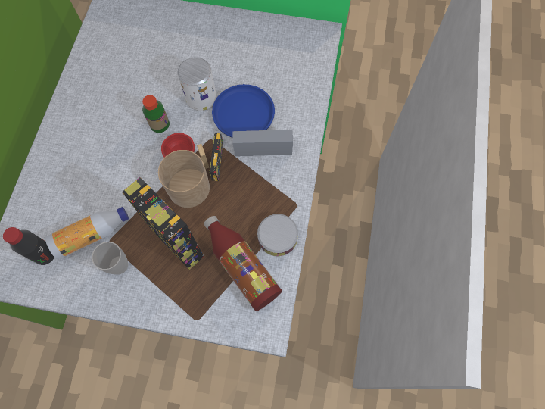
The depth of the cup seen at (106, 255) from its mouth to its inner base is 0.076 m.
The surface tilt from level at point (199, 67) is 0°.
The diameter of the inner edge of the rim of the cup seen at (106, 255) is 0.053 m.
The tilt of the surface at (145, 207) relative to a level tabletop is 0°.
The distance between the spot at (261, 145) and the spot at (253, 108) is 0.134 m.
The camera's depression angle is 69°.
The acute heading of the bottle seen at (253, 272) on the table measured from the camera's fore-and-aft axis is 35°.
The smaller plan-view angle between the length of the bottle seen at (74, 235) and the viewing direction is 63°.
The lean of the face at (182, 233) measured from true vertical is 1°.
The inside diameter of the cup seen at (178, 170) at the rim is 0.092 m.
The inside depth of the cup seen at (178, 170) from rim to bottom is 0.087 m.
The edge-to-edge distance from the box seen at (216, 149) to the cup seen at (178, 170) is 0.006 m.
